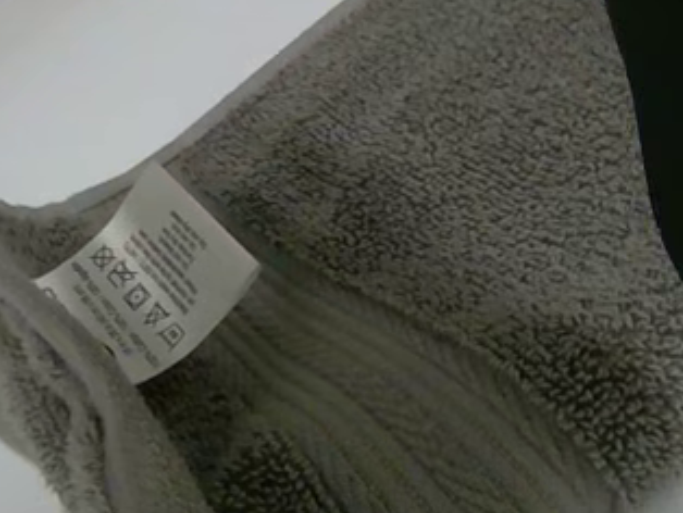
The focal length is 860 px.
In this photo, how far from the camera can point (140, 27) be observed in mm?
482

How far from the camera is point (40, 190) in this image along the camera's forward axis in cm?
40.7

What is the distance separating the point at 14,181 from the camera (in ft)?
1.382

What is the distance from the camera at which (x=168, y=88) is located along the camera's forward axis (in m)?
0.427

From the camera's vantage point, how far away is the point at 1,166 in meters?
0.436

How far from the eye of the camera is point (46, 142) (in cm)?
43.6
